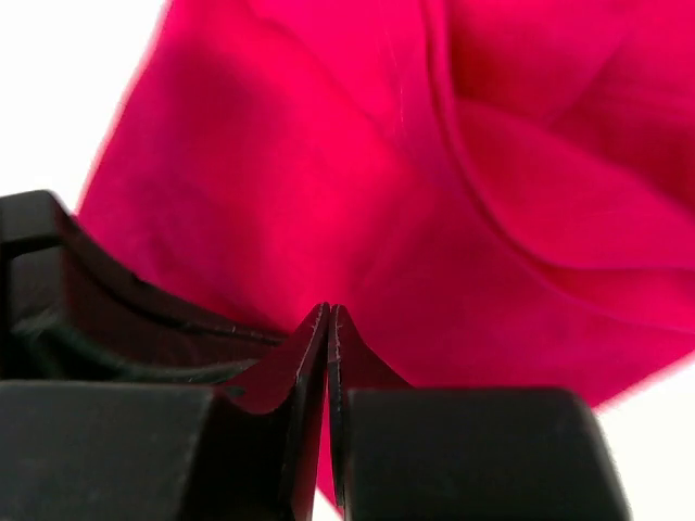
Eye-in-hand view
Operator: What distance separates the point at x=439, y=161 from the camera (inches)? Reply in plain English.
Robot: 5.8 inches from the camera.
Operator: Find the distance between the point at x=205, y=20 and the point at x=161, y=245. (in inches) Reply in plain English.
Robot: Roughly 3.8 inches in a straight line.
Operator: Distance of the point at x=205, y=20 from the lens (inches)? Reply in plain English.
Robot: The point at x=205, y=20 sits about 6.6 inches away.
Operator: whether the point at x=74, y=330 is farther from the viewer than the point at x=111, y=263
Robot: No.
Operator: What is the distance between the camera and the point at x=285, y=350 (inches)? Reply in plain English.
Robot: Roughly 3.9 inches from the viewpoint.
